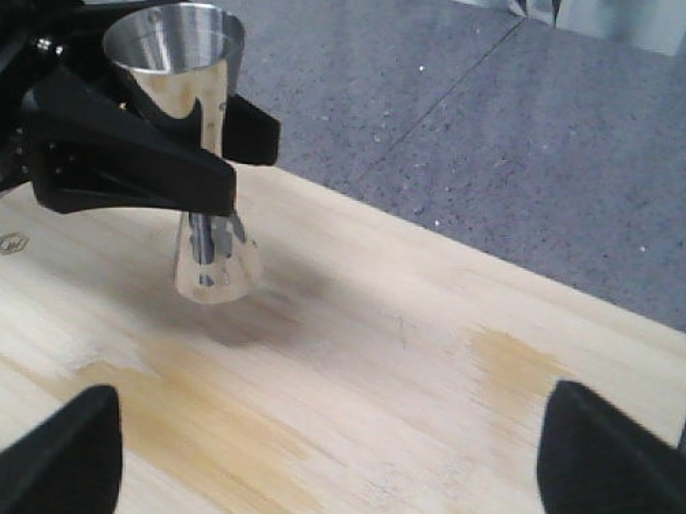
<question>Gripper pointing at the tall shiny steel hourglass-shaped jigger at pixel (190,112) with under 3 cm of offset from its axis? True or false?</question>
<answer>false</answer>
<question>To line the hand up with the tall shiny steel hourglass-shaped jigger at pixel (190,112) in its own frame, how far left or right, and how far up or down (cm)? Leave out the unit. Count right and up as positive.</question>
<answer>-5, 4</answer>
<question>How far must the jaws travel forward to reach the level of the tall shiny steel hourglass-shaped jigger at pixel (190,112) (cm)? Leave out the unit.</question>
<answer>12</answer>
